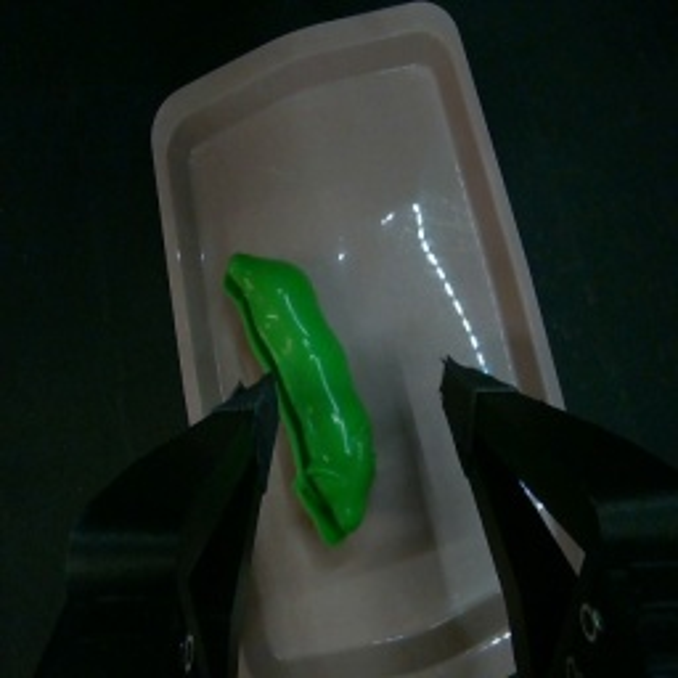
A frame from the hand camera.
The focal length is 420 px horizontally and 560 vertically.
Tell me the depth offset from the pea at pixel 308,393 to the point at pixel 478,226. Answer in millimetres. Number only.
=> 41
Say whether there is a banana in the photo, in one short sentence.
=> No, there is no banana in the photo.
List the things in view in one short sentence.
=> A shiny green pod-shaped object lies in a pale pinkish tray on a dark surface, with two black gripper fingers in front.
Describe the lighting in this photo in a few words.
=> Dim, with a few bright reflections.
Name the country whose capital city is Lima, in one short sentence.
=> Lima is the capital of Peru.
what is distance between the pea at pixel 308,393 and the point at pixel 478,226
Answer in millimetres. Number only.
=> 98
